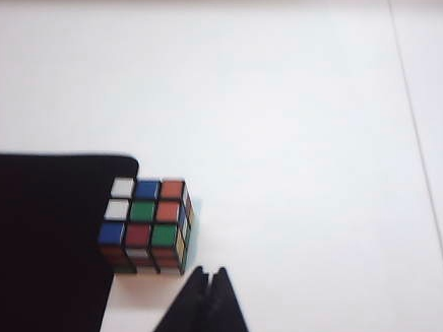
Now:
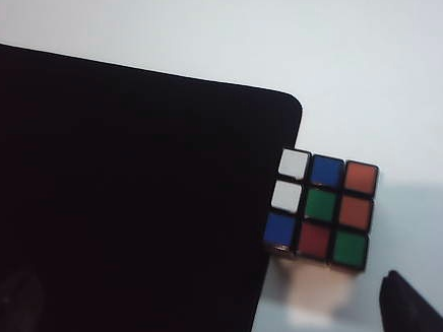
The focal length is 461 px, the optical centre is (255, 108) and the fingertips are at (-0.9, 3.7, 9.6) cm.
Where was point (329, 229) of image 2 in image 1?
[149, 227]
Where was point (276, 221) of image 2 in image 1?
[108, 228]
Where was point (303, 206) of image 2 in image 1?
[129, 214]
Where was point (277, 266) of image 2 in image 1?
[120, 283]
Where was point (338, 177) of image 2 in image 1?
[156, 191]
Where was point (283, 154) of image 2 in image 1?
[114, 182]
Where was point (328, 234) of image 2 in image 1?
[148, 230]
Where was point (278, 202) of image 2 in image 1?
[110, 214]
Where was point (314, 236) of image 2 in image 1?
[137, 233]
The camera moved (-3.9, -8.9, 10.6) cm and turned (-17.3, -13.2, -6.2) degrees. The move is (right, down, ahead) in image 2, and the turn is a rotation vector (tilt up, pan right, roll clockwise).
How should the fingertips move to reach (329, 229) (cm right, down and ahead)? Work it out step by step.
In image 1: (149, 227)
Lens distortion: small
Without the rotation = (149, 227) rotated by (17.3, 13.2, 6.2) degrees = (255, 78)
Disparity in y = 78 - 229 = -151 px
Pixels from centre = 78 - 108 = -30 px
Depth = (focal length × move down - pixels from centre × move ahead) / disparity = (461 × (-8.9) - (-30) × 10.6) / (-151) = (-4102.9 - (-318)) / (-151) = -3784.9 / (-151) = 25.1 cm
Right of the camera = (x - centre x) × depth / focal length = (329 - 255) × 25.1 / 461 = 4.0 cm
Down from the camera = (y - centre y) × depth / focal length = (229 - 108) × 25.1 / 461 = 6.6 cm
From the fingertips = (right, down, depth) - fingertips = (4.0, 6.6, 25.1) - (-0.9, 3.7, 9.6) = (4.9, 2.9, 15.5) cm
Would the fingertips close on that exact spot? no
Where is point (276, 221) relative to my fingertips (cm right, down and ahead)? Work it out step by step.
In image 1: (108, 228)
Lens distortion: small
Without the rotation = (108, 228) rotated by (17.3, 13.2, 6.2) degrees = (218, 74)
Disparity in y = 74 - 221 = -147 px
Pixels from centre = 74 - 108 = -34 px
Depth = (focal length × move down - pixels from centre × move ahead) / disparity = (461 × (-8.9) - (-34) × 10.6) / (-147) = (-4102.9 - (-360.4)) / (-147) = -3742.5 / (-147) = 25.5 cm
Right of the camera = (x - centre x) × depth / focal length = (276 - 255) × 25.5 / 461 = 1.2 cm
Down from the camera = (y - centre y) × depth / focal length = (221 - 108) × 25.5 / 461 = 6.3 cm
From the fingertips = (right, down, depth) - fingertips = (1.2, 6.3, 25.5) - (-0.9, 3.7, 9.6) = (2.1, 2.6, 15.9) cm
Would the fingertips close on that exact spot? no
